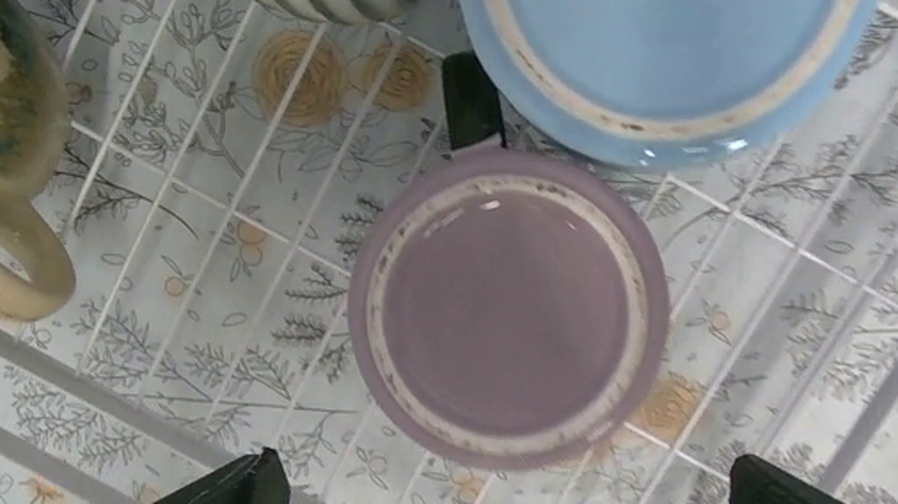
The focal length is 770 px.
Q: After a vertical flip (top swapped with bottom), which half of the image would the light blue ceramic mug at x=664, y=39 be in, right or left?
A: right
Q: Does dragging the light blue ceramic mug leftward take it away from the middle of the image?
A: no
